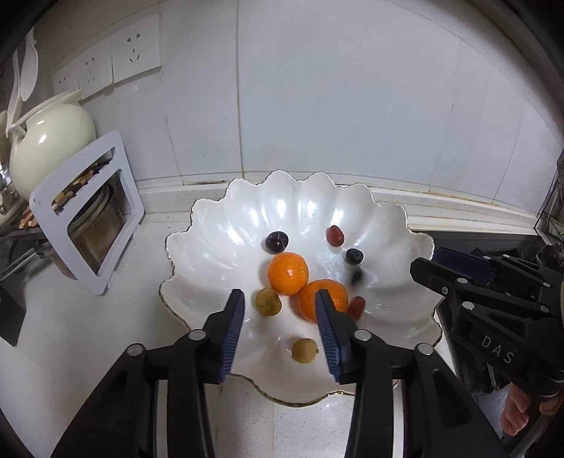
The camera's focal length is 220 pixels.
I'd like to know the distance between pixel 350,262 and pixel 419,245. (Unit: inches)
3.5

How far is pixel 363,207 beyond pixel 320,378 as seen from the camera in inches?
5.8

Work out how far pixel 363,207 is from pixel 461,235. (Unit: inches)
9.5

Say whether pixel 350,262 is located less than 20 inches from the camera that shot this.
yes

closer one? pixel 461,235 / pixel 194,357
pixel 194,357

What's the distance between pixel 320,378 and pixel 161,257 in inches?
9.9

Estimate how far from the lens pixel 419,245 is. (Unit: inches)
8.5

